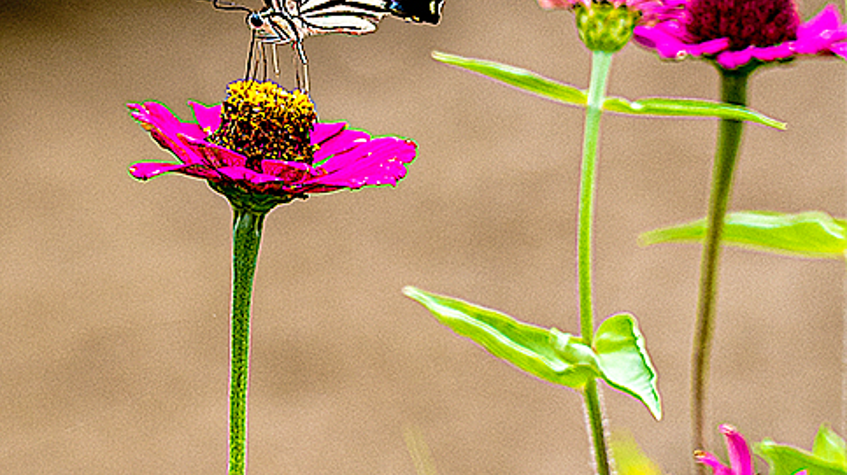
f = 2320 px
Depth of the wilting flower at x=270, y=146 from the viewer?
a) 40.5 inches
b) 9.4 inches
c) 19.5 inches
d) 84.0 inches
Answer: c
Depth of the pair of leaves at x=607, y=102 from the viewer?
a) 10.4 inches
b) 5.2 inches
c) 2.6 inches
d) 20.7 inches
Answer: d
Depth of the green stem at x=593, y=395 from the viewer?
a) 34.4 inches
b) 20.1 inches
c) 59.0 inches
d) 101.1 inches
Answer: b
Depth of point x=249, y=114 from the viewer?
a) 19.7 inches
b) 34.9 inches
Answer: a
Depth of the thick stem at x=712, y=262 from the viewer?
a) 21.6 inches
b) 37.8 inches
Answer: a
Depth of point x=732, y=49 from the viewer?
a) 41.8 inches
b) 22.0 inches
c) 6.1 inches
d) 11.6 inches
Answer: b
